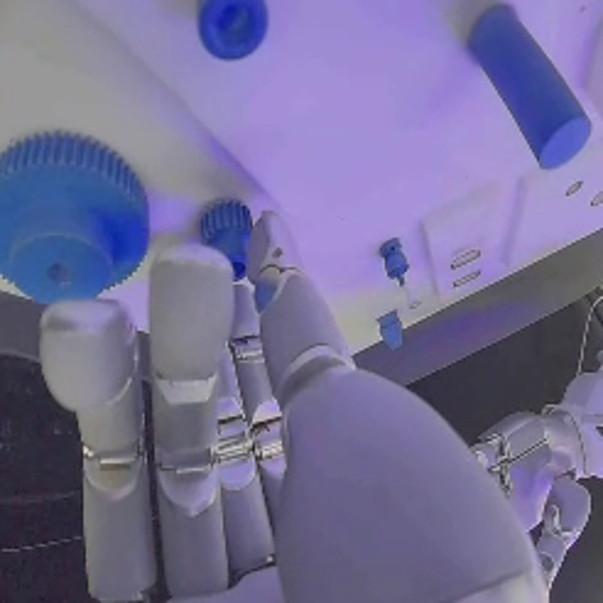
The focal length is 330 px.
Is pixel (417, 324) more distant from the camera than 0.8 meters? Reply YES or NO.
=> NO
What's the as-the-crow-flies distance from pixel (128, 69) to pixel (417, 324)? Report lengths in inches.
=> 12.8
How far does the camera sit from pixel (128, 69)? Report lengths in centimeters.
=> 7.6
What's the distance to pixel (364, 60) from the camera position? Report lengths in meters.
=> 0.083
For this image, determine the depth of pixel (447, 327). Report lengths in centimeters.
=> 38.8
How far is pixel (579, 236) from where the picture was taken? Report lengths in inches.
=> 9.7
